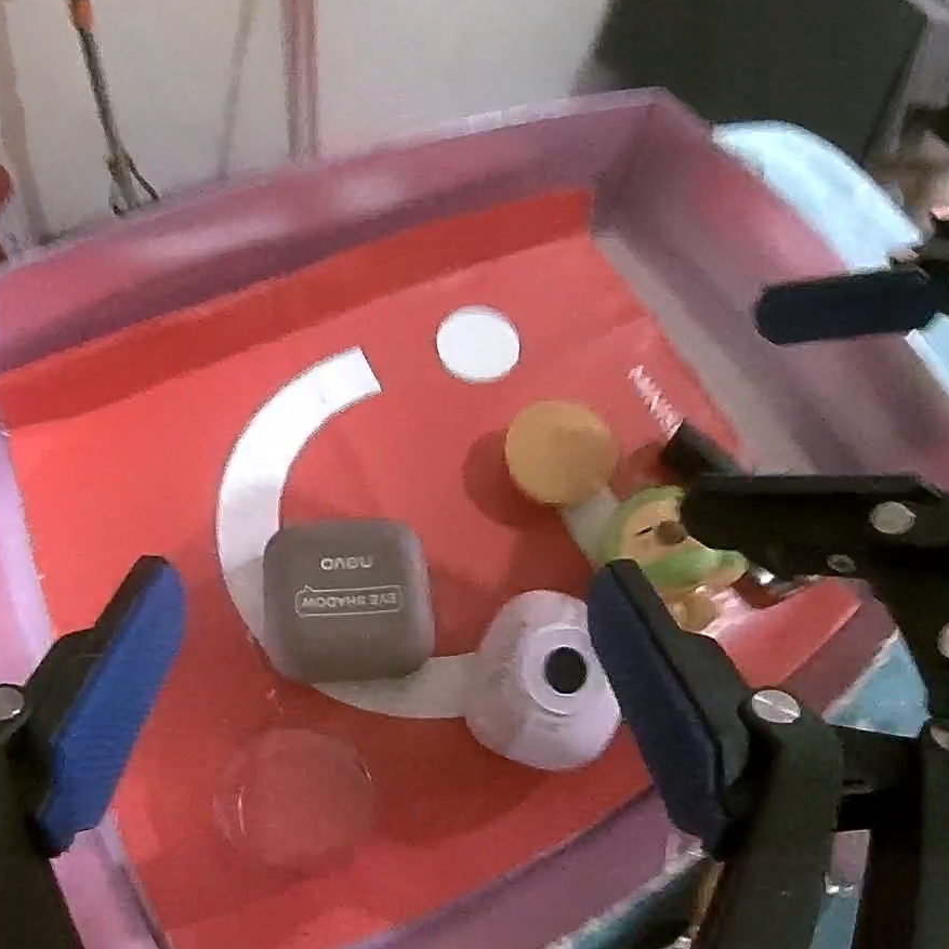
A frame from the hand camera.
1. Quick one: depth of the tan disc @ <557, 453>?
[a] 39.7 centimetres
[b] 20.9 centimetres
[b]
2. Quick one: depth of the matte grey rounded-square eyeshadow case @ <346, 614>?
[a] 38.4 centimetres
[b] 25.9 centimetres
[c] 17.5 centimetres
[c]
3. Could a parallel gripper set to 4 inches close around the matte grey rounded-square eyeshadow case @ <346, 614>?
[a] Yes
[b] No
[a]
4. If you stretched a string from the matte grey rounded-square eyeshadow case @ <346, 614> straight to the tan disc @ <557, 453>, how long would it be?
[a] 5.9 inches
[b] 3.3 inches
[b]
